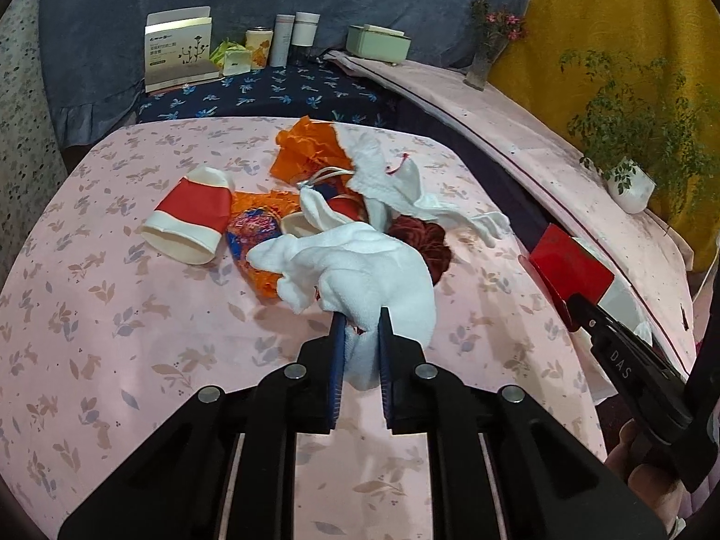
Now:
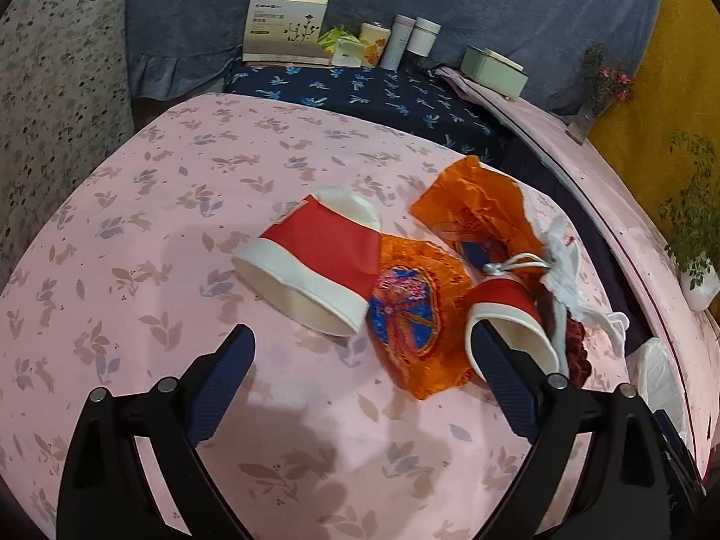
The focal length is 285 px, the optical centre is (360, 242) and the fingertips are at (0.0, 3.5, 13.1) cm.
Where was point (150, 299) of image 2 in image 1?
[94, 276]
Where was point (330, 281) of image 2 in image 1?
[194, 225]
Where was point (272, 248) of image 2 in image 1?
[159, 214]
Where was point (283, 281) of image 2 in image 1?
[163, 230]
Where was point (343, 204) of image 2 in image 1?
[202, 176]
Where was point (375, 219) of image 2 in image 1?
[224, 180]
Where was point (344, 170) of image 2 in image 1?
[220, 158]
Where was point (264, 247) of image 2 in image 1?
[155, 215]
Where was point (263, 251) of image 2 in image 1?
[154, 218]
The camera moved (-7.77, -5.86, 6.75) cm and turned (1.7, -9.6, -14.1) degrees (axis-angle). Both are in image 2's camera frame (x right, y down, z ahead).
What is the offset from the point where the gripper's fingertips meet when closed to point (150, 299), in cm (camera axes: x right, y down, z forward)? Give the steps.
Same point in image 1: (94, 276)
Lens distortion: too large to triangulate
Depth by eye ≈ 15.2 cm
Right of the camera ≈ -14.2 cm
Down from the camera ≈ 3.8 cm
Offset = (right, down, depth) − fingertips = (-14.2, 3.8, 15.2) − (0.0, 3.5, 13.1) = (-14.2, 0.3, 2.1) cm
Is that point where the fingertips would close? no
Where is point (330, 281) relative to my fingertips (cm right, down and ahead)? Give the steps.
Same point in image 1: (194, 225)
Lens distortion: too large to triangulate
Depth by eye ≈ 15.8 cm
Right of the camera = (x − centre x) × depth / focal length = (330 − 360) × 15.8 / 285 = -1.7 cm
Down from the camera = (y − centre y) × depth / focal length = (281 − 242) × 15.8 / 285 = 2.2 cm
Offset = (right, down, depth) − fingertips = (-1.7, 2.2, 15.8) − (0.0, 3.5, 13.1) = (-1.7, -1.3, 2.7) cm
Is that point where the fingertips would close? no
